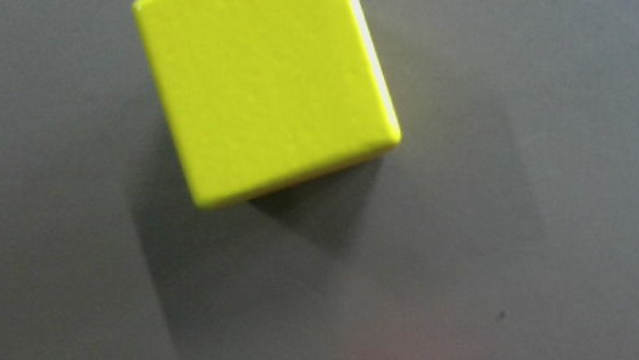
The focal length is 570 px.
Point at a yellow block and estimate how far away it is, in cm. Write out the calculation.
Location: (265, 64)
Endpoints: (164, 107), (371, 40)
Size in the image = sqrt((371 - 164)^2 + (107 - 40)^2) = 218 px
Real size: about 4.9 cm
Distance from the camera = focal length * real size / size in the image = 570 * 4.9 / 218 = 12.8 cm
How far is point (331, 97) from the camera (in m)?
0.127
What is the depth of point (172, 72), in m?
0.127
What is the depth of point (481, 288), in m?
0.178
